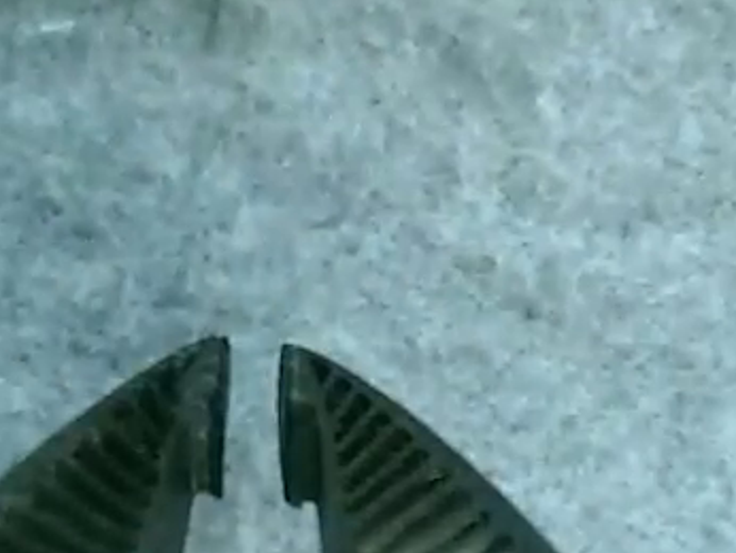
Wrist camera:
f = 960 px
Estimate the distance from the camera to point (392, 343). Answer in m. Digits only.
0.131
Distance of point (164, 230) from the lens? Answer in m. Digits only.
0.125
From this vantage point, how far off is point (273, 52)? Answer in m. Digits only.
0.128
Point (556, 454) is how far from the camera? Answer in m. Digits only.
0.134
